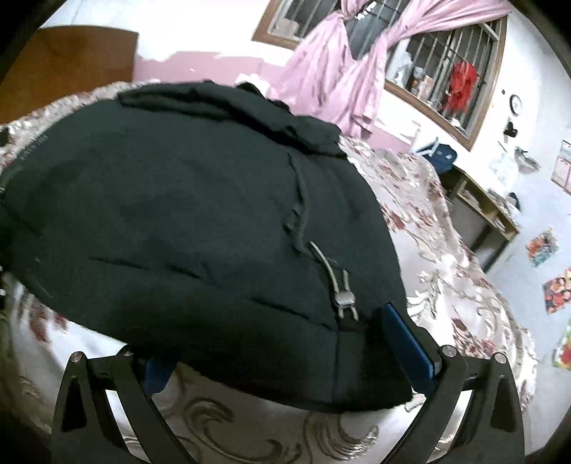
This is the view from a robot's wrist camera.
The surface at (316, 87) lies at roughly 106.4 centimeters from the camera.
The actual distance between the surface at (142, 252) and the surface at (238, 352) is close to 6.7 centimeters.
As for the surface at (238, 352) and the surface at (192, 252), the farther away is the surface at (192, 252).
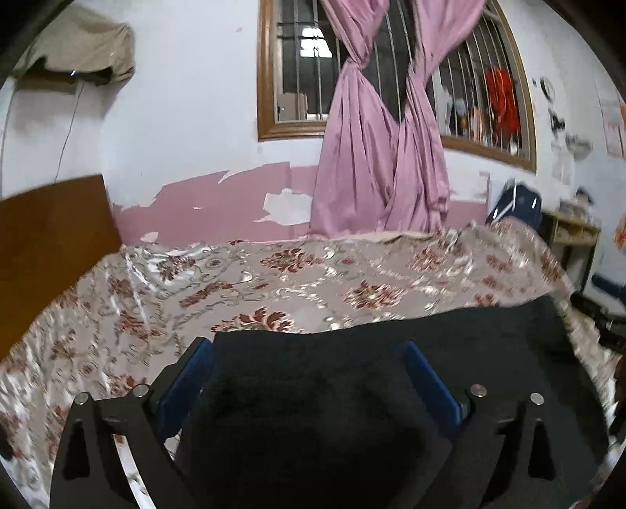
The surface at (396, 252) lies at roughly 82.9 centimeters from the camera.
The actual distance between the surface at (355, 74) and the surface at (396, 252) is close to 83.1 centimeters.
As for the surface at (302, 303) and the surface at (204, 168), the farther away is the surface at (204, 168).
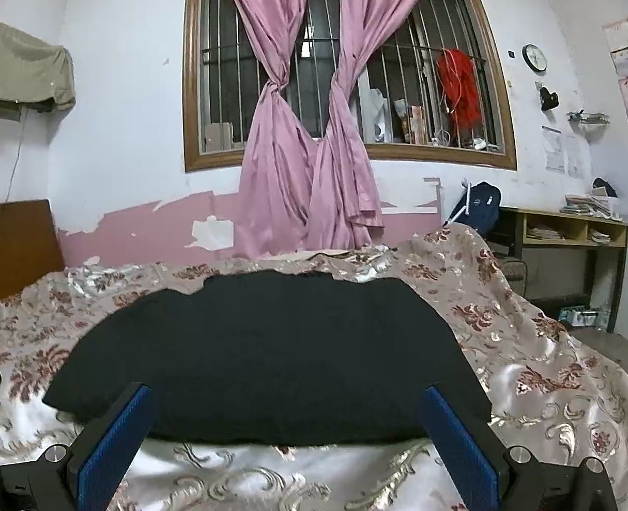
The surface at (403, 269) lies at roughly 114.4 centimeters from the camera.
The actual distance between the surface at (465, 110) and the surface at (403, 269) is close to 102.6 centimeters.
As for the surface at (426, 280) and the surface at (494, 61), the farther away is the surface at (494, 61).
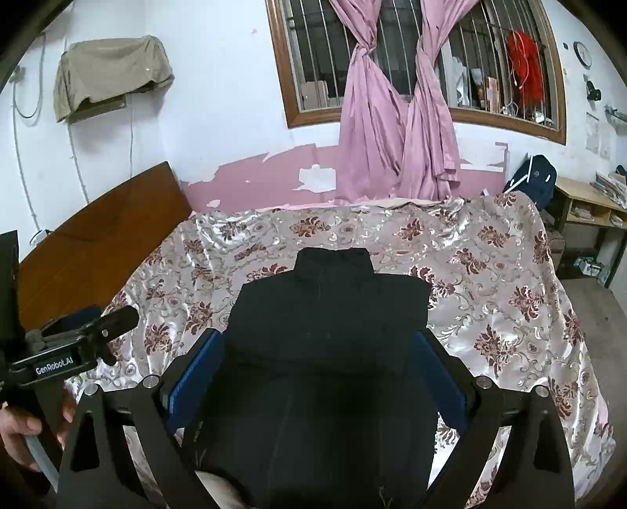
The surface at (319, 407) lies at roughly 39.3 centimeters from the camera.
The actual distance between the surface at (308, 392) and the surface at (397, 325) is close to 23.8 centimeters.
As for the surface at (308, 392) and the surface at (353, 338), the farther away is the surface at (353, 338).
